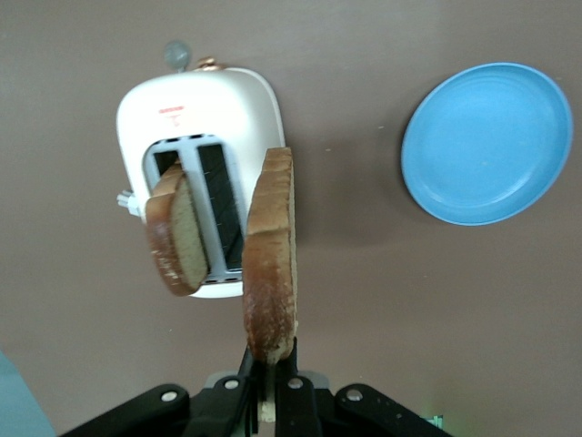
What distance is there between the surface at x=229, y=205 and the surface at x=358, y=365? 39.9 cm
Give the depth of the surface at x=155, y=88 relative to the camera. 29.4 cm
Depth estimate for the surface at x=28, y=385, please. 67.7 cm
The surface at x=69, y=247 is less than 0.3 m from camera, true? no
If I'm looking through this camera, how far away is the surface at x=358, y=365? 60.4 cm
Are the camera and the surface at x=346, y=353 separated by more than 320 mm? yes
